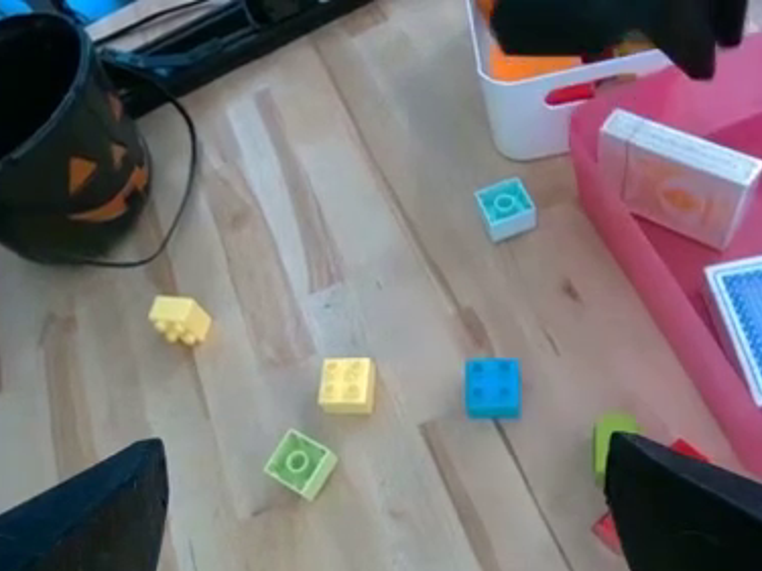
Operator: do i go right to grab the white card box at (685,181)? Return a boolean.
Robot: true
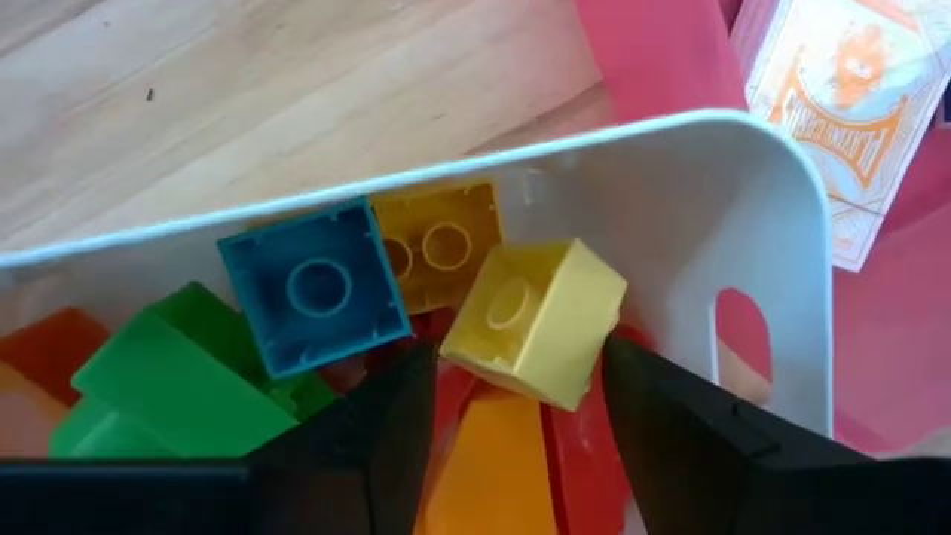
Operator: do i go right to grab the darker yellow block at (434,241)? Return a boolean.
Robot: false
